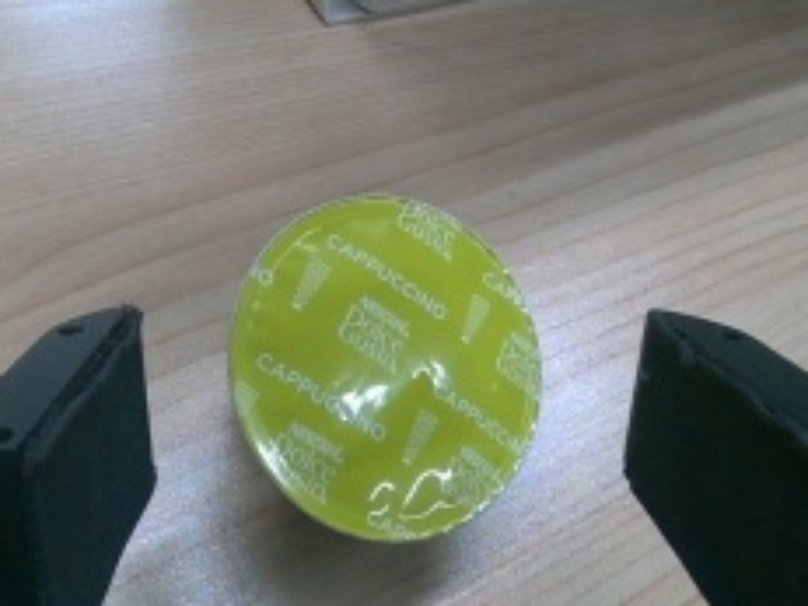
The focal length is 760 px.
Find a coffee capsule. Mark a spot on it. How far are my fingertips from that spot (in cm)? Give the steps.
Where the fingertips would meet: at (376, 338), depth ≈ 10.8 cm
Coffee capsule: at (390, 369), depth ≈ 11.2 cm
Ahead = object depth - fingertip depth = 11.2 - 10.8 = 0.4 cm
Right of the fingertips ≈ 0.2 cm
Down from the fingertips ≈ 0.4 cm
Distance = √(ahead² + right² + down²) = √(0.4² + 0.2² + 0.4²) = 0.6 cm
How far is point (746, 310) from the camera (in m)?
0.18
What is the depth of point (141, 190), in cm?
17.1
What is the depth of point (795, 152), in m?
0.22
